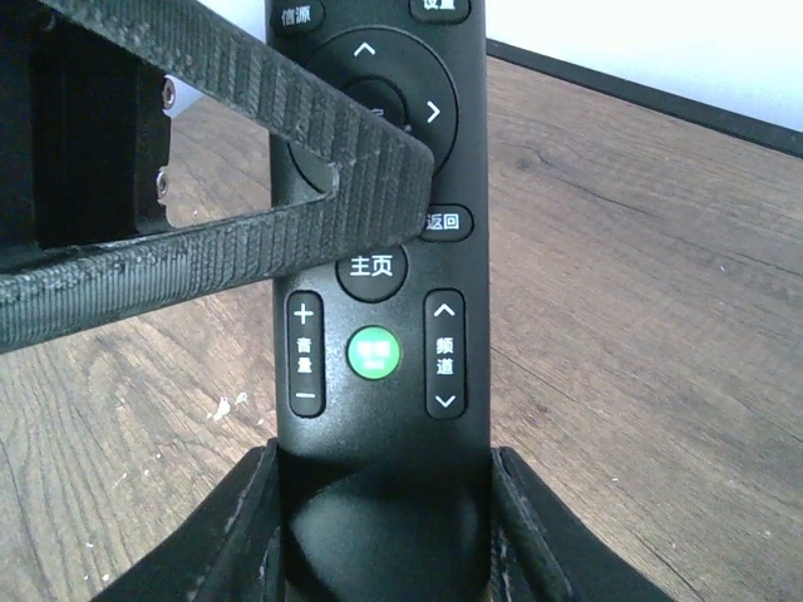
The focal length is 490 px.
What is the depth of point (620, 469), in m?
0.25
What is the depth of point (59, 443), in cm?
35.5
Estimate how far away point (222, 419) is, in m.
0.33
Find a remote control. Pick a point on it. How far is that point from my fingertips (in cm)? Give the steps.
Where the fingertips would meet: pixel (407, 477), depth ≈ 9.5 cm
Remote control: pixel (383, 356), depth ≈ 8.2 cm
Forward = object depth - fingertip depth = 8.2 - 9.5 = -1.3 cm
Right of the fingertips ≈ -0.4 cm
Down from the fingertips ≈ -2.5 cm
Distance = sqrt(forward^2 + right^2 + down^2) = sqrt((-1.3)^2 + (-0.4)^2 + (-2.5)^2) = 2.8 cm
